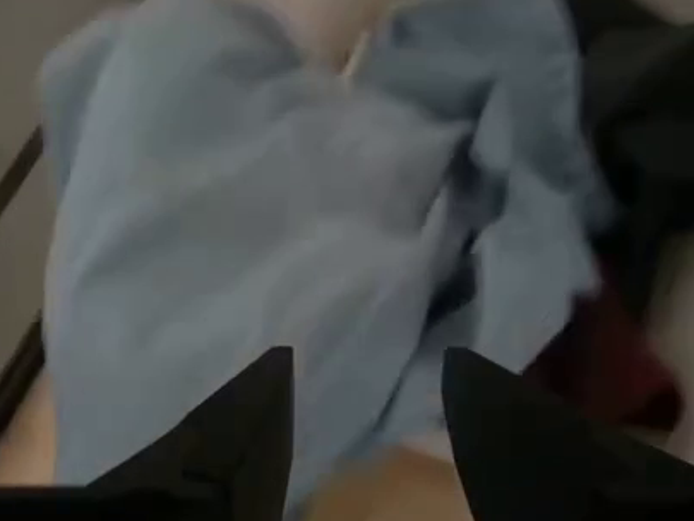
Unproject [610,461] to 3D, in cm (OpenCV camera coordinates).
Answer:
(3.0, 2.3, 6.4)

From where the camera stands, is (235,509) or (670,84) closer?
(235,509)

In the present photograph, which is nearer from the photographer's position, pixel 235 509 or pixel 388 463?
pixel 235 509

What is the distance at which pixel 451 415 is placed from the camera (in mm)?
100

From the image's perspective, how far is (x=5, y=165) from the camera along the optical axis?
1.607 metres

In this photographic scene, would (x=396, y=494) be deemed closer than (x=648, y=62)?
No

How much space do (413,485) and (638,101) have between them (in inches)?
11.07

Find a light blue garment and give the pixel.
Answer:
(251, 208)

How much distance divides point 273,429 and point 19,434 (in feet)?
1.515

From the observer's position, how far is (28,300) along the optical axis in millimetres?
1405

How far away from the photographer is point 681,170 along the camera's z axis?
11.16 inches

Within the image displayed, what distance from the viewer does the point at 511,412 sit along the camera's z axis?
78 millimetres

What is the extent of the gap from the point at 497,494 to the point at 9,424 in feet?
1.595

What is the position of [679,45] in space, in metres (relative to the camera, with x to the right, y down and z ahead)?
(0.158, -0.102, 0.274)

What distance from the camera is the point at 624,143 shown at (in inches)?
11.40

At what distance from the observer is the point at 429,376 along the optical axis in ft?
0.758

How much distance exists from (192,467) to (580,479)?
0.043 meters

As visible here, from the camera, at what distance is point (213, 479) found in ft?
0.189
